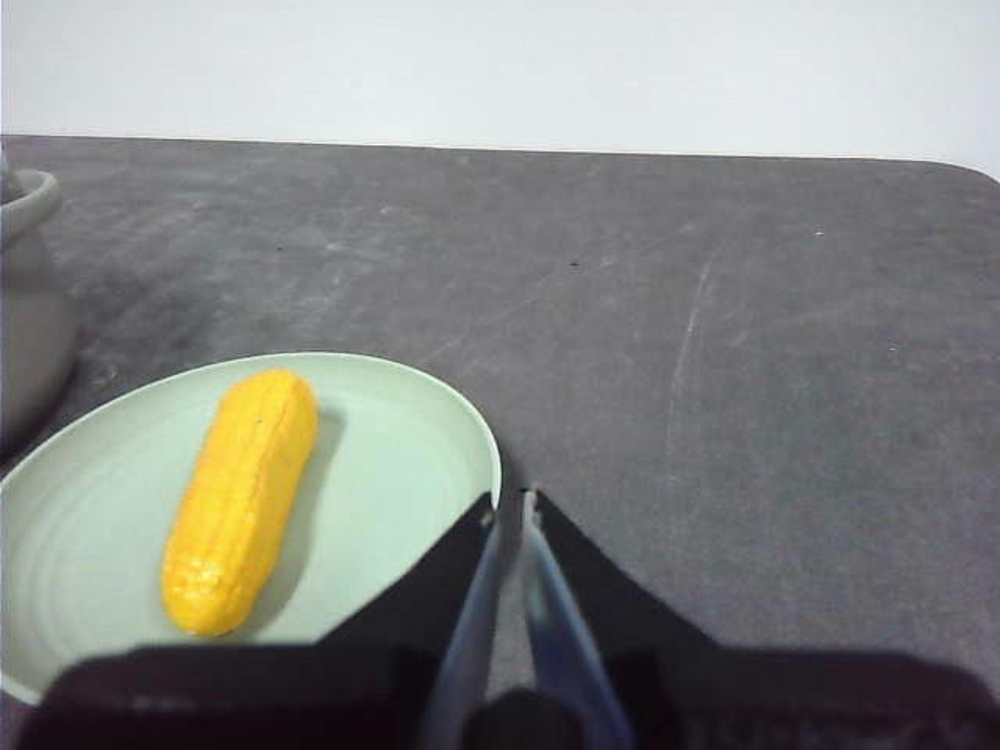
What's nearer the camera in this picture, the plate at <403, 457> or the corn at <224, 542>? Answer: corn
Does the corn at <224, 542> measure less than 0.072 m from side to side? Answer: Yes
